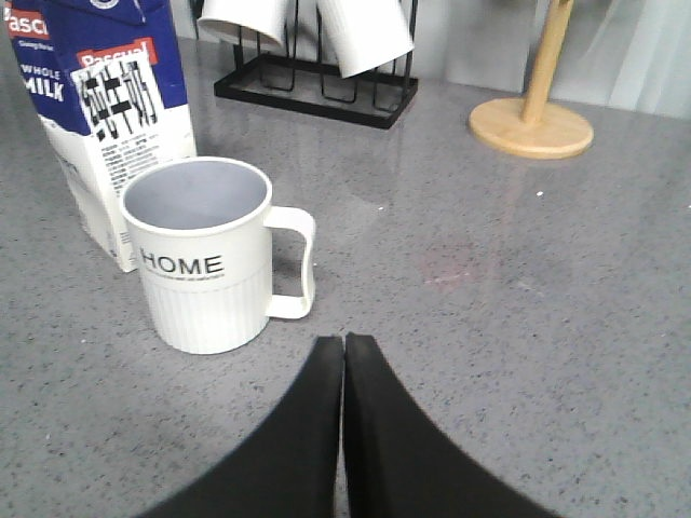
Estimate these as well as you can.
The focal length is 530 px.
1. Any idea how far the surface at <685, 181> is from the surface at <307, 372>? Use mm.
561 mm
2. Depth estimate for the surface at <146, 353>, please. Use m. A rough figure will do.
0.33 m
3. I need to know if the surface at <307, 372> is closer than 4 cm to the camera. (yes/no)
no
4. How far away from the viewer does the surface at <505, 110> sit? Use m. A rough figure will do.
0.62 m
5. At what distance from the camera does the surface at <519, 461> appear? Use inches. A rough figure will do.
11 in
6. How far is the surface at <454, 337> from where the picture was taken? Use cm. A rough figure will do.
35 cm
